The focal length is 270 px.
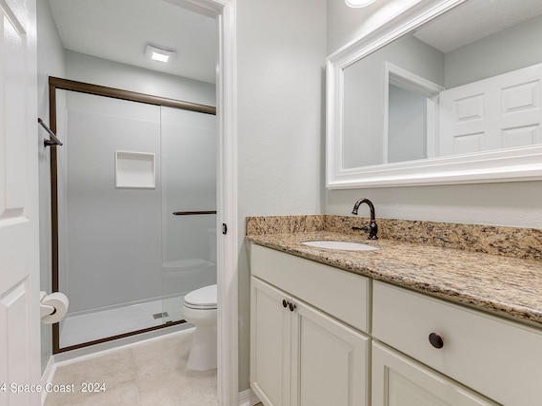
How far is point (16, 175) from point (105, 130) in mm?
1920

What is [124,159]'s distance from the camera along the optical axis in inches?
105

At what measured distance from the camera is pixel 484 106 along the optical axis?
1.02m

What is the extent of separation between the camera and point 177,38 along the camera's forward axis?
2.22 metres

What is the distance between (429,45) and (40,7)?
6.92 ft

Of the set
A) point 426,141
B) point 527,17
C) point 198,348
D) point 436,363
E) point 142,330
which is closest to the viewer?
point 436,363

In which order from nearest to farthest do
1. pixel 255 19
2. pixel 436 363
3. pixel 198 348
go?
pixel 436 363 → pixel 255 19 → pixel 198 348

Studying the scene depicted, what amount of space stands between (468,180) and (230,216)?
104cm

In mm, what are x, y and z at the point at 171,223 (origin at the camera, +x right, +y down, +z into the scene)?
(-988, 210, 2766)

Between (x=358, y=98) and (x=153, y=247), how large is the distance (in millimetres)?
2308

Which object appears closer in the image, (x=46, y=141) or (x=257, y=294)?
(x=257, y=294)

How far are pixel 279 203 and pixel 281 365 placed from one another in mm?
785

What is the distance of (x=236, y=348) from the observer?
142cm

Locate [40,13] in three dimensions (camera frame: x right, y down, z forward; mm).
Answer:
(-1327, -1092, 1610)

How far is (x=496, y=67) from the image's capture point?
3.26ft

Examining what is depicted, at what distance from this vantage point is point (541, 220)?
0.87 m

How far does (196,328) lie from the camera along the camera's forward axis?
1.81 metres

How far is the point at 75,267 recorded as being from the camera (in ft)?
7.96

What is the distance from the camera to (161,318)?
237cm

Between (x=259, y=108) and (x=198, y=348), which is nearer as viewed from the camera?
(x=259, y=108)

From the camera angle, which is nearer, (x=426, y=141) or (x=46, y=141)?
(x=426, y=141)

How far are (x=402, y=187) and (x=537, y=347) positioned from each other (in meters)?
0.91

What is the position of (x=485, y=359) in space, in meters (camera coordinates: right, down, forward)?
(0.42, 0.31, 0.53)
